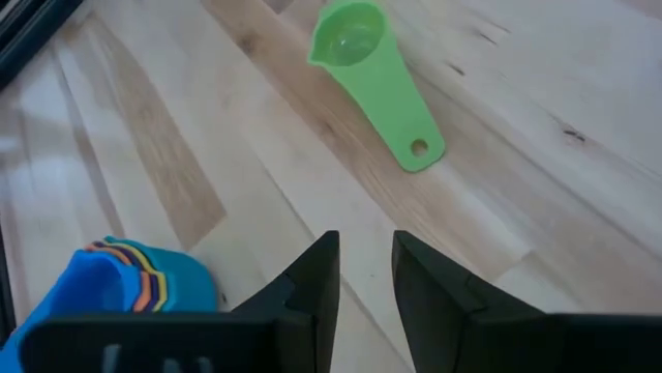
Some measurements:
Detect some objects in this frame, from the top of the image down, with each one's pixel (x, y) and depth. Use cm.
black plastic object: [29, 24]; 42.8 cm
green measuring scoop: [354, 40]; 23.6 cm

